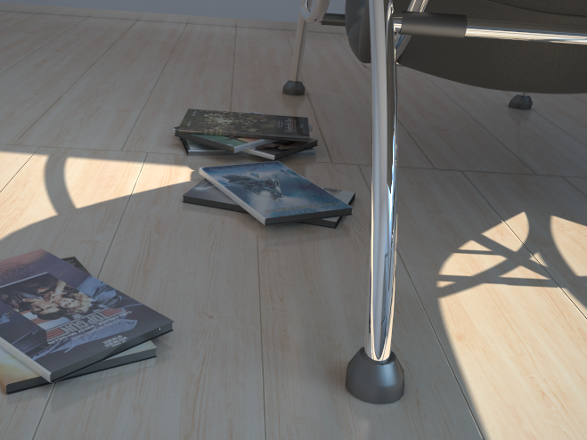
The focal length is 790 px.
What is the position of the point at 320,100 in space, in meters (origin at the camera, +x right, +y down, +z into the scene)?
(0.09, -0.38, 2.53)

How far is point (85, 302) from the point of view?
108cm

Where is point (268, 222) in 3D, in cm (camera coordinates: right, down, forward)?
(-5, 0, 144)

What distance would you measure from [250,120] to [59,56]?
125 centimetres

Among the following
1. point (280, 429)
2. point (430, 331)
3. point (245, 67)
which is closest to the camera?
point (280, 429)

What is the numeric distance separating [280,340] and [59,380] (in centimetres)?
30

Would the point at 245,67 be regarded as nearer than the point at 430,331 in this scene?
No

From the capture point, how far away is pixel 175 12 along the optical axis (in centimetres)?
397

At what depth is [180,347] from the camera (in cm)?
104

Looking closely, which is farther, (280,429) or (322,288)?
(322,288)

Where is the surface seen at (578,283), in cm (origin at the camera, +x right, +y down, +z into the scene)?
(48, 11, 134)

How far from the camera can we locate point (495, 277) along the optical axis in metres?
1.34

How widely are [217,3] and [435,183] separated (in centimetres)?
248

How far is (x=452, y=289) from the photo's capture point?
128 centimetres

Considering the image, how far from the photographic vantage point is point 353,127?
7.29 feet

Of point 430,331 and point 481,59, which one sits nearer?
point 430,331

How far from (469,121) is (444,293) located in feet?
4.10

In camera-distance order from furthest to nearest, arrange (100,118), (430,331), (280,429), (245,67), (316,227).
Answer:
1. (245,67)
2. (100,118)
3. (316,227)
4. (430,331)
5. (280,429)

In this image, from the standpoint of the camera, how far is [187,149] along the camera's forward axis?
1871 mm

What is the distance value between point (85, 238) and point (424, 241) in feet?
2.00

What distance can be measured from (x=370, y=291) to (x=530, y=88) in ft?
2.47

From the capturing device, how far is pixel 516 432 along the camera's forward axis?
93 cm

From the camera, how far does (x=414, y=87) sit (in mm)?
2842
